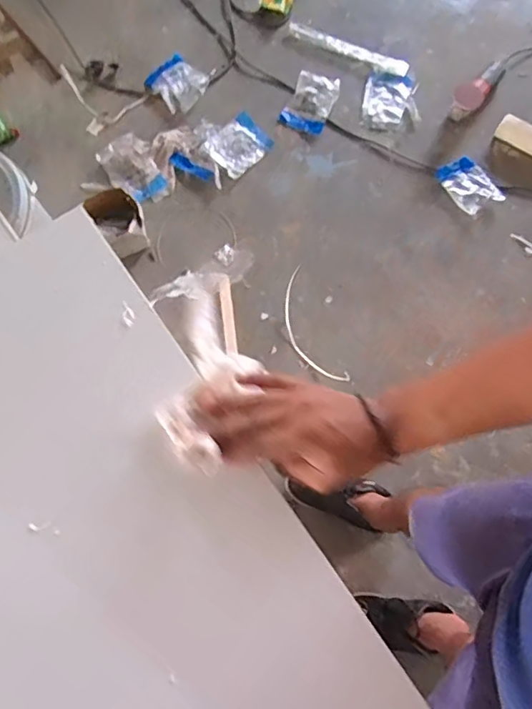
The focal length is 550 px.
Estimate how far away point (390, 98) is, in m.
1.641
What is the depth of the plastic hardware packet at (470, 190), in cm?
154.5
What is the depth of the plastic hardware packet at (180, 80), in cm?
165.1
